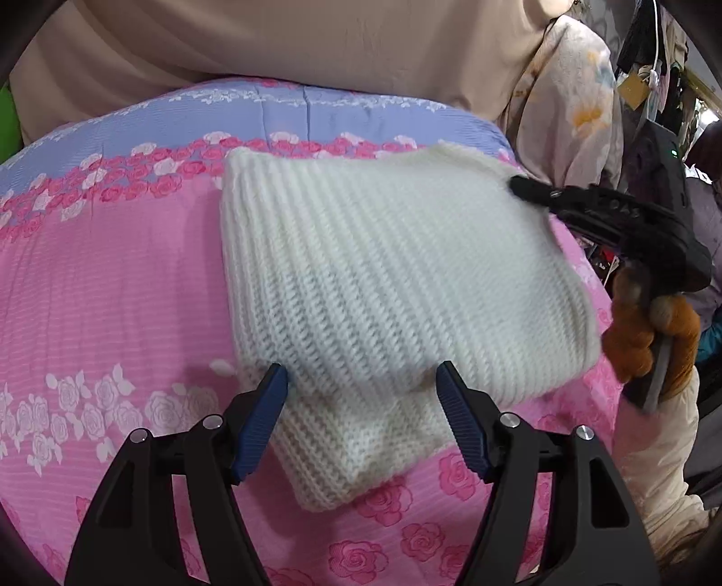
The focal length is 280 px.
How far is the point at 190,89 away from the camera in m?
0.328

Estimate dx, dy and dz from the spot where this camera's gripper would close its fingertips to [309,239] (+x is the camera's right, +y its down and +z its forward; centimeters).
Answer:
(-2.6, -6.2, 0.8)

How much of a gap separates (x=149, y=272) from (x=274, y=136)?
0.241 meters

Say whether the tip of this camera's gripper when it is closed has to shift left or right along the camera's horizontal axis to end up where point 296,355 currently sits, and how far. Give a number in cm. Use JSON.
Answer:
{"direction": "left", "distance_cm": 2.8}

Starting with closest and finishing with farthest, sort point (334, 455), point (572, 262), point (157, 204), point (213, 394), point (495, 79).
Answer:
point (334, 455), point (213, 394), point (157, 204), point (572, 262), point (495, 79)

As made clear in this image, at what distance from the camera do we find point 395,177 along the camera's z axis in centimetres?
17.8

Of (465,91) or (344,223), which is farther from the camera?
(465,91)

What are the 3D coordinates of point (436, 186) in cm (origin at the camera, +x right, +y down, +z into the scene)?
(5.3, -7.4, 17.8)

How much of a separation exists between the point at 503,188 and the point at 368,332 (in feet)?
0.542

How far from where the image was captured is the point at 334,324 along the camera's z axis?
0.121 m

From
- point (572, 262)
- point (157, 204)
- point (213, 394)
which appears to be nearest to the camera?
point (213, 394)

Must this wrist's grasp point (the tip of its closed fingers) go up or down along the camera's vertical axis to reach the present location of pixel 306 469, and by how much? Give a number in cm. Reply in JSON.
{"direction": "down", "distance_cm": 4.6}

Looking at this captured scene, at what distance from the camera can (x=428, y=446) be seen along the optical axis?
0.124 m

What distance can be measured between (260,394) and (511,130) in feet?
2.548

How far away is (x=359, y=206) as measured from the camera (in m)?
0.156

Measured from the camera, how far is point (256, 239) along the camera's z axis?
0.141 meters

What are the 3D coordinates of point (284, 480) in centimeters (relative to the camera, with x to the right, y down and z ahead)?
(-4.3, 10.5, 12.5)

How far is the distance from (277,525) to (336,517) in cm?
3.4

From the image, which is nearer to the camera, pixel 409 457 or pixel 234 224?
pixel 409 457

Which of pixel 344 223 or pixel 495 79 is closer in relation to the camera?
pixel 344 223

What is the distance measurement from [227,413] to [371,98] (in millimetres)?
564

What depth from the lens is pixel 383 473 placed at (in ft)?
0.372

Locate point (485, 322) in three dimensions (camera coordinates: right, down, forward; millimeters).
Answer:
(66, 15, 135)

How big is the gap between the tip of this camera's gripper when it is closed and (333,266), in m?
0.049

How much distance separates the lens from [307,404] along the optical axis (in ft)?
0.376

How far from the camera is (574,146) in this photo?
0.418 metres

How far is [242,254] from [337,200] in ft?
0.206
